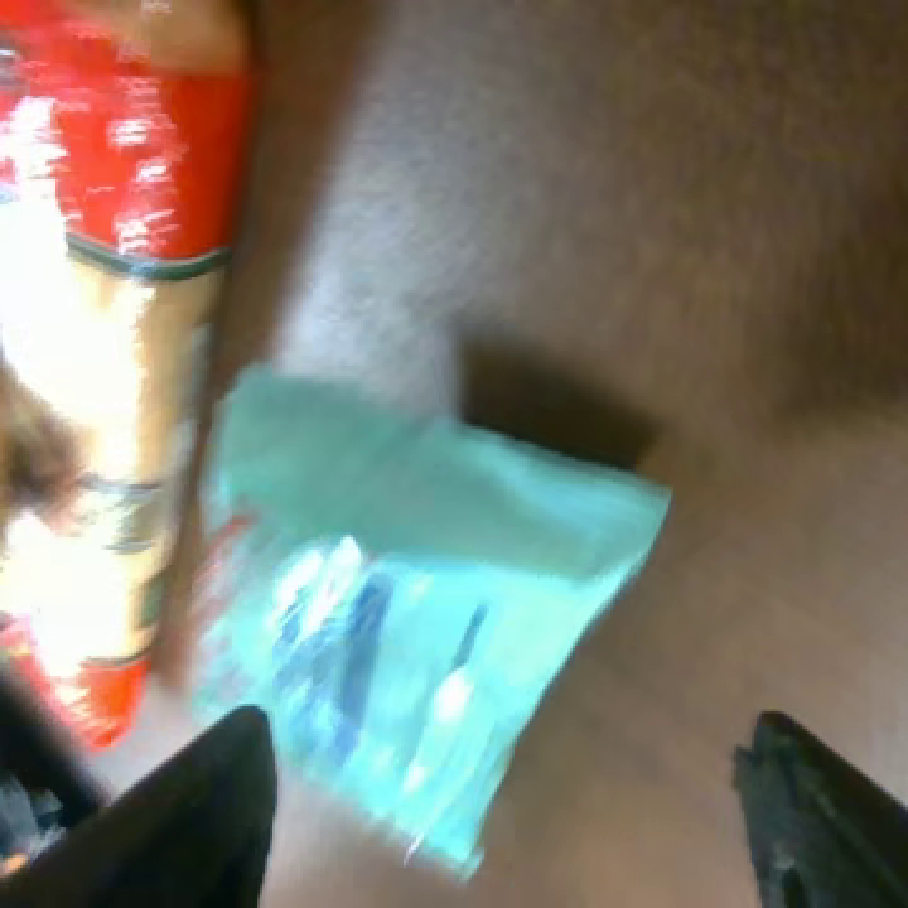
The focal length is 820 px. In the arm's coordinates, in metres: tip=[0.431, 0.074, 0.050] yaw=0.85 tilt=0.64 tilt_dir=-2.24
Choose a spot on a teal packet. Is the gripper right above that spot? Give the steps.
Teal packet: at (427, 546)
Going straight down, the gripper lands at: (715, 538)
Error right in the picture: about -0.032 m
Error up in the picture: about 0.004 m
Picture right, in the arm's axes = (cos(yaw), sin(yaw)) = (cos(0.85), sin(0.85)) = (0.660, 0.751)
Picture up, in the arm's axes = (-sin(yaw), cos(yaw)) = (-0.751, 0.660)
Move = error right * picture right + error up * picture up = -0.032 * (0.660, 0.751) + 0.004 * (-0.751, 0.660) = (-0.024, -0.021) m
Target = tip + move = (0.431, 0.074) + (-0.024, -0.021) = (0.407, 0.053) m
Distance to move = sqrt((-0.024)^2 + (-0.021)^2) = 0.032 m
Lined up (within 0.02 m)? 0.032 >= 0.02, so no
